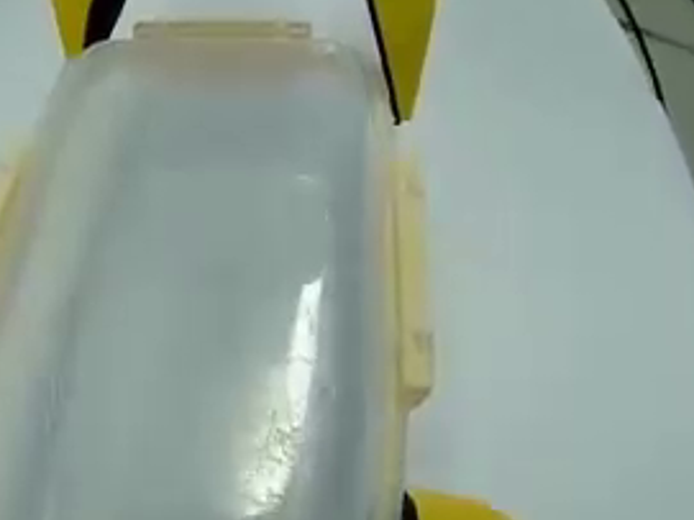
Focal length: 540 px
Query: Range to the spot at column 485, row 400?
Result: About 19.1 centimetres from the camera.
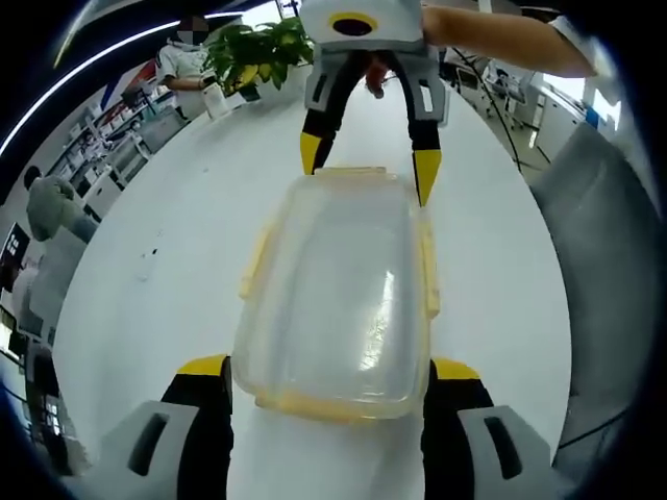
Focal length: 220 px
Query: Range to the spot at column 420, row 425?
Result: About 12.4 centimetres from the camera.
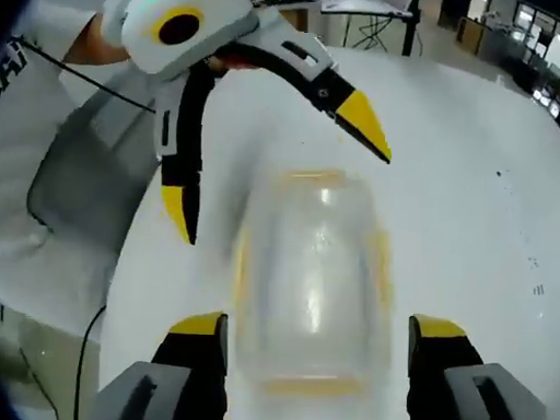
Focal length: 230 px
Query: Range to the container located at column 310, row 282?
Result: About 22.7 centimetres from the camera.
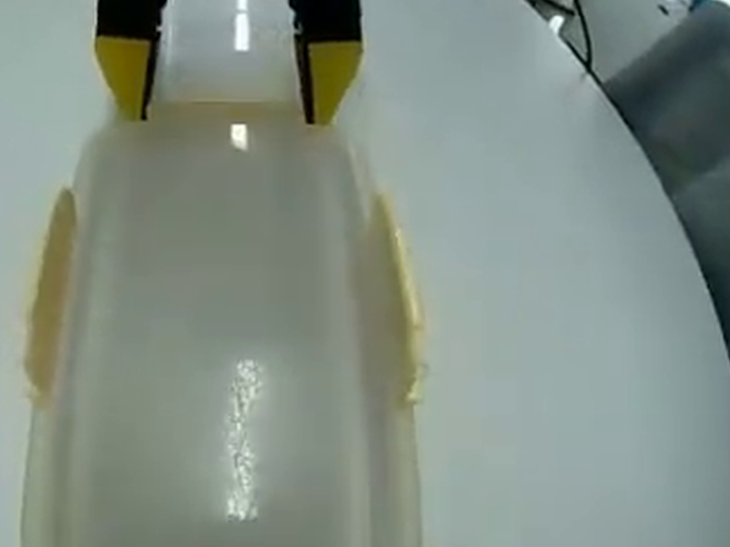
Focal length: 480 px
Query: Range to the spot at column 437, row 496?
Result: About 13.4 centimetres from the camera.
